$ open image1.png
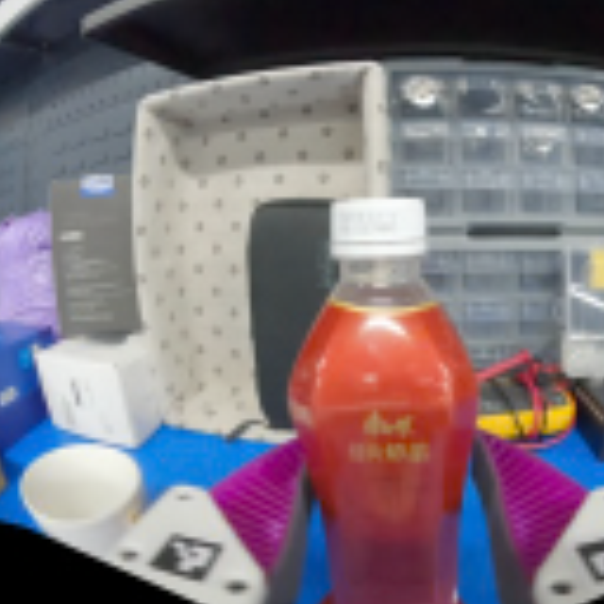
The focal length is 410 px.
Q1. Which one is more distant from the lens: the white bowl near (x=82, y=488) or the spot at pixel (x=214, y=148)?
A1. spot at pixel (x=214, y=148)

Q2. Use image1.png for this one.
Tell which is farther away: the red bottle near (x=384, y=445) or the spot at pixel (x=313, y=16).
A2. spot at pixel (x=313, y=16)

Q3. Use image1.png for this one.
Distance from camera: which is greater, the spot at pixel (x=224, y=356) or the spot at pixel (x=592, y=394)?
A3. spot at pixel (x=224, y=356)

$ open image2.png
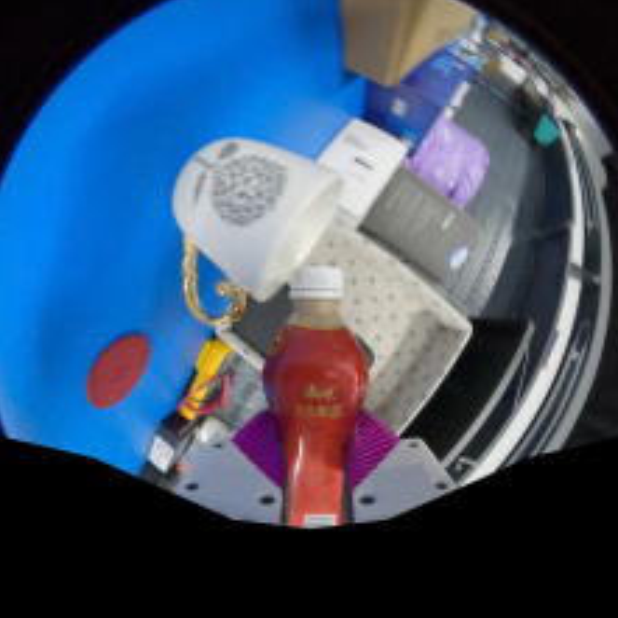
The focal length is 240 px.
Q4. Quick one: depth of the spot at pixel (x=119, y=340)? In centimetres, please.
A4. 15

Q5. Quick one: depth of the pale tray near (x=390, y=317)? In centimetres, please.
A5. 43

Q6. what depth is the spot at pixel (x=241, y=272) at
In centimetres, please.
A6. 11

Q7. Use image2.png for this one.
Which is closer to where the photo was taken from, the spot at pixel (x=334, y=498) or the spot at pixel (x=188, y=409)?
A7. spot at pixel (x=334, y=498)

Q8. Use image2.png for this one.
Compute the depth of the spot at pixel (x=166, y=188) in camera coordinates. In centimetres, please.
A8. 11

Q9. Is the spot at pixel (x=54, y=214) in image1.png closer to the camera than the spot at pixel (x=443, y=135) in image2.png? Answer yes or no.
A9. no

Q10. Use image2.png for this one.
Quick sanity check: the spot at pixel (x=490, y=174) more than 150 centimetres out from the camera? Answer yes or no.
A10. no

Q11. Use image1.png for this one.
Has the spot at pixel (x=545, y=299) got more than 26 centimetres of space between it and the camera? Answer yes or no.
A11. yes

